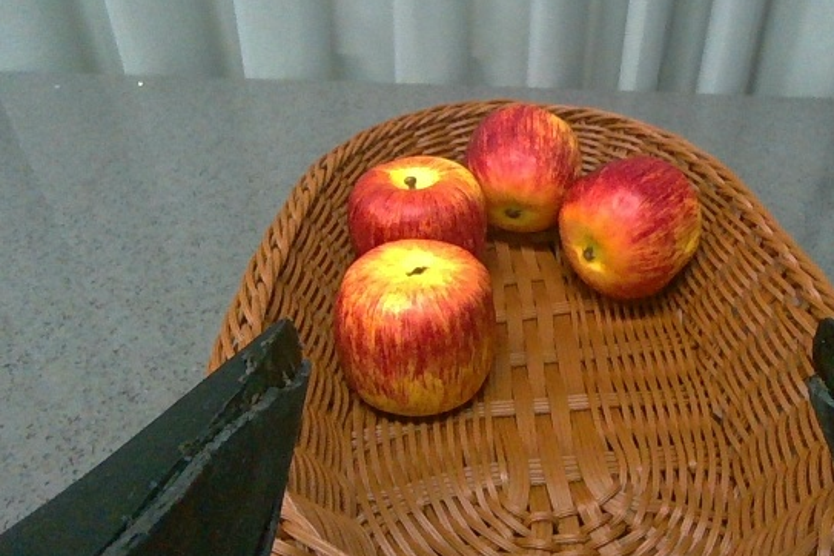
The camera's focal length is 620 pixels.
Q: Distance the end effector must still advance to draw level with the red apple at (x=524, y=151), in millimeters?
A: Approximately 232 mm
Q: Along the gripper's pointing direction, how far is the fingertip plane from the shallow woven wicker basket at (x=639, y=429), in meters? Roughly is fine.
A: Approximately 0.10 m
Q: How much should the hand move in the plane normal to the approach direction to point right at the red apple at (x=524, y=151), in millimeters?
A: Right 10 mm; down 78 mm
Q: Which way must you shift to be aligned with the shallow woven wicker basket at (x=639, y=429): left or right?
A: Right
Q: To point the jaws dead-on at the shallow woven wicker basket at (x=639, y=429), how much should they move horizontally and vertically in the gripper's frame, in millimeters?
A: Right 53 mm; down 141 mm
